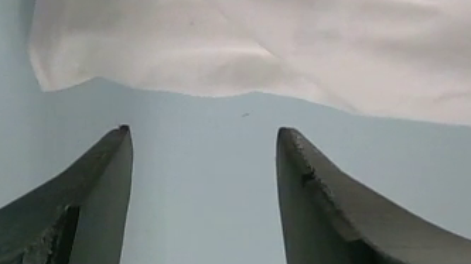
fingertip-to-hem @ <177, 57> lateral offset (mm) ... left 12
